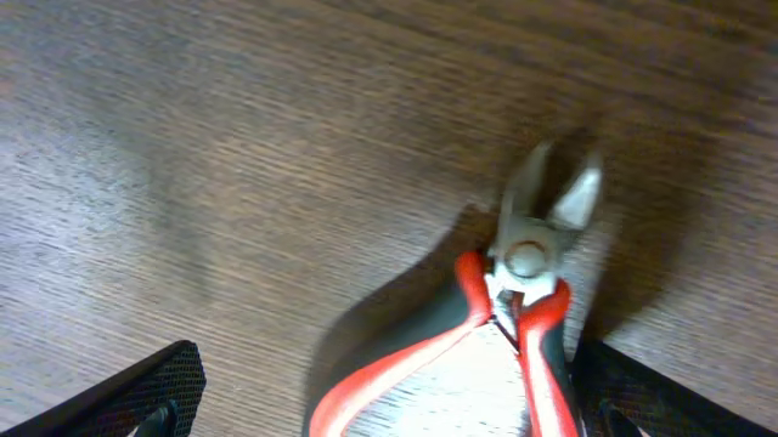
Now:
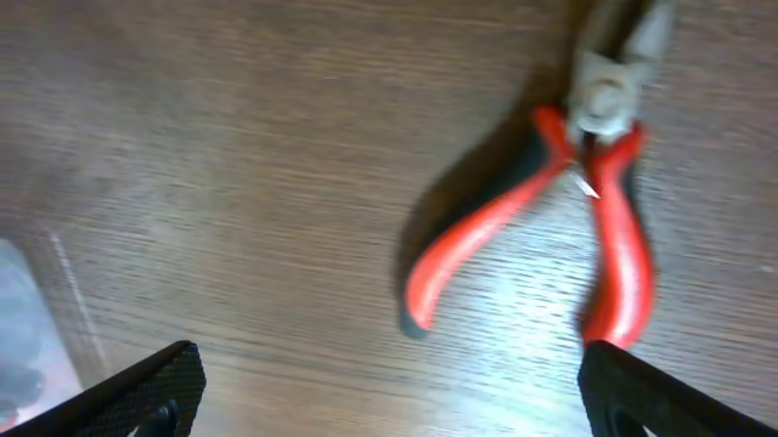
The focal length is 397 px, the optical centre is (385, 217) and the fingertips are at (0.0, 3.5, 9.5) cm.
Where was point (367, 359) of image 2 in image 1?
out of view
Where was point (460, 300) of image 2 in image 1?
[359, 425]
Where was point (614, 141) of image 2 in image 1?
[537, 300]
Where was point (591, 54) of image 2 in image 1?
[518, 214]
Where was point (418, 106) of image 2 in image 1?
[332, 219]
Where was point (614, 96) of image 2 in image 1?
[539, 259]
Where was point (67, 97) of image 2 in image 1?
out of view
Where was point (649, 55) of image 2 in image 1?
[576, 224]
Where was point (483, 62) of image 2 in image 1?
[407, 190]
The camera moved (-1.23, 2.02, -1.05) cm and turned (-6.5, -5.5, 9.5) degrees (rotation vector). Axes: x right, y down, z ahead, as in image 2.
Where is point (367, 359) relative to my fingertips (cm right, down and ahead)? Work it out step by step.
In image 1: out of view, so can't triangulate
Depth ~ 15.9 cm
Right of the camera = (x - centre x) * depth / focal length = (367 - 385) * 15.9 / 397 = -0.7 cm
Down from the camera = (y - centre y) * depth / focal length = (359 - 217) * 15.9 / 397 = 5.7 cm
From the fingertips = (right, down, depth) - fingertips = (-0.7, 5.7, 15.9) - (0.0, 3.5, 9.5) = (-0.7, 2.2, 6.4) cm
Would closing now pinch that exact spot? no
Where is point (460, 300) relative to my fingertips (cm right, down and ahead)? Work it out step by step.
In image 1: (359, 425)
Lens distortion: small
With the camera's turn undone = (359, 425) rotated by (6.5, 5.5, -9.5) degrees = (427, 369)
Parallax in y = 369 - 300 = 69 px
Pixels from centre = 369 - 217 = 152 px
Depth = (focal length * move down - pixels from centre * move ahead) / parallax = (397 * 2.02 - 152 * (-1.05)) / 69 = (801.94 - (-159.6)) / 69 = 961.54 / 69 = 13.9 cm
Right of the camera = (x - centre x) * depth / focal length = (460 - 385) * 13.9 / 397 = 2.6 cm
Down from the camera = (y - centre y) * depth / focal length = (300 - 217) * 13.9 / 397 = 2.9 cm
From the fingertips = (right, down, depth) - fingertips = (2.6, 2.9, 13.9) - (0.0, 3.5, 9.5) = (2.6, -0.6, 4.4) cm
Would closing now pinch that exact spot? no
